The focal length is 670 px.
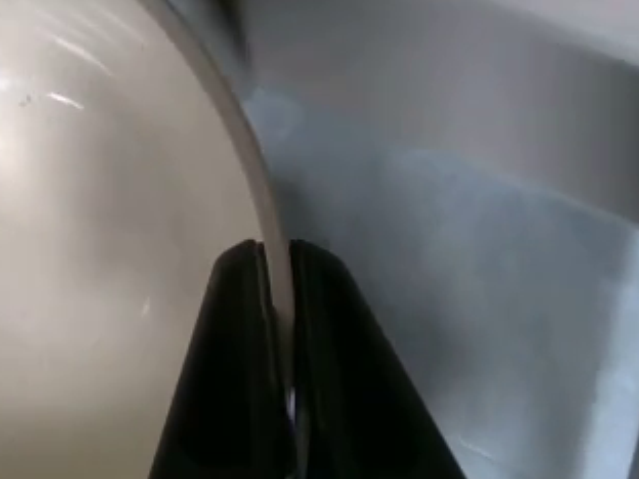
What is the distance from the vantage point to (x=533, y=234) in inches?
28.24

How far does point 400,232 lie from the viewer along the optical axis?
28.20 inches

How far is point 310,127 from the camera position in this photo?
0.721 metres

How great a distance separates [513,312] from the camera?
2.333ft

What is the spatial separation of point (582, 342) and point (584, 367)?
0.025 metres

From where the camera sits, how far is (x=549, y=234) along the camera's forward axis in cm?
71.7

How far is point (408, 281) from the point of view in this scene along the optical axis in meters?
0.714

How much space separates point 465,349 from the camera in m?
0.708

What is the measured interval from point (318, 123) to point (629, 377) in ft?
1.333

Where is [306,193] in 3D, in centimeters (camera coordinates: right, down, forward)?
(-1.7, -4.8, 71.8)

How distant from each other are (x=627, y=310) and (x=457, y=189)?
0.678 ft

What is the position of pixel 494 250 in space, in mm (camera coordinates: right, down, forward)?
(176, 13, 715)

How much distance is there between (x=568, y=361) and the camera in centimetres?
70.6

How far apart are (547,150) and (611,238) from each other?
173 millimetres

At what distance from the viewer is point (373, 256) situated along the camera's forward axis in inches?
28.15

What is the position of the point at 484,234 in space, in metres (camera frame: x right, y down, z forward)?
(0.166, -0.004, 0.716)

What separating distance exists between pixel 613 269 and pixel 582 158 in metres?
0.170
